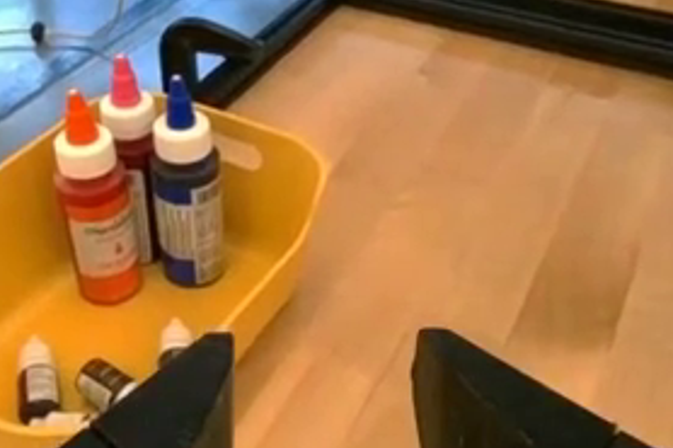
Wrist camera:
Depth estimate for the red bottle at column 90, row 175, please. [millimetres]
About 371 millimetres from the camera.

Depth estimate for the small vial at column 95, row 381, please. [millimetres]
About 361 millimetres from the camera.

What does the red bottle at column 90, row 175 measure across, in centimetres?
That'd be about 3.3 centimetres.

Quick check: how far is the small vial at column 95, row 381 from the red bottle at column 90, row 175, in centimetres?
Close to 9.6 centimetres.

